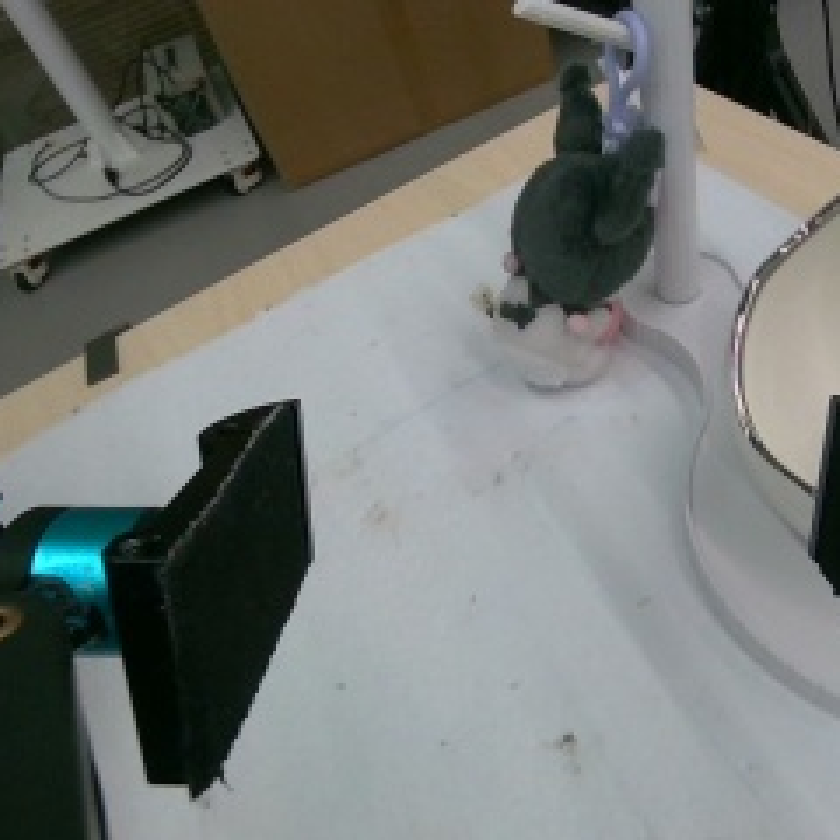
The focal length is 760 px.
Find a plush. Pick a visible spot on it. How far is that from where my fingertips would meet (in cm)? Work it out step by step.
Where the fingertips would meet: pixel (542, 463), depth ~ 11.2 cm
Plush: pixel (582, 208), depth ~ 28.7 cm
Forward = object depth - fingertip depth = 28.7 - 11.2 = 17.5 cm
Right of the fingertips ~ 2.9 cm
Down from the fingertips ~ -8.6 cm
Straight-line distance = sqrt(forward**2 + right**2 + down**2) = sqrt(17.5**2 + 2.9**2 + (-8.6)**2) = 19.7 cm
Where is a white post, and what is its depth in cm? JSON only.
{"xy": [68, 64], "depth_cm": 175.7}
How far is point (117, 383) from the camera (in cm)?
46.9
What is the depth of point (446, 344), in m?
0.40
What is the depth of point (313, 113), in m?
1.69
